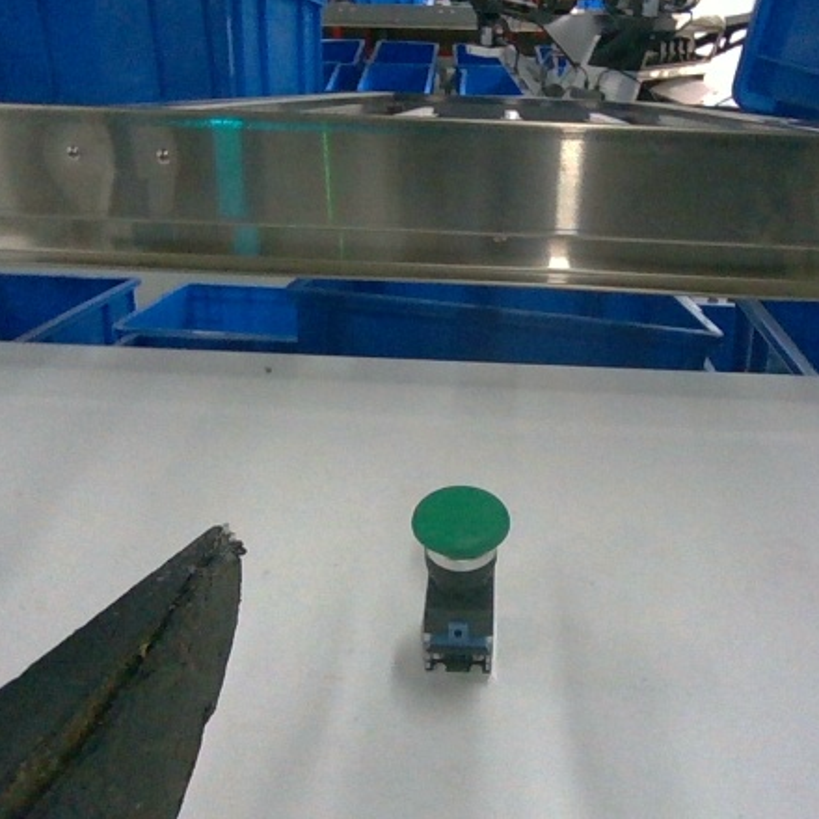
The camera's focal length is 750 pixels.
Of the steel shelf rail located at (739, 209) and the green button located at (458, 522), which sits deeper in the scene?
Farther: the steel shelf rail
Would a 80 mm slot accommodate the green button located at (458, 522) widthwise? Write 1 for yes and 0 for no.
1
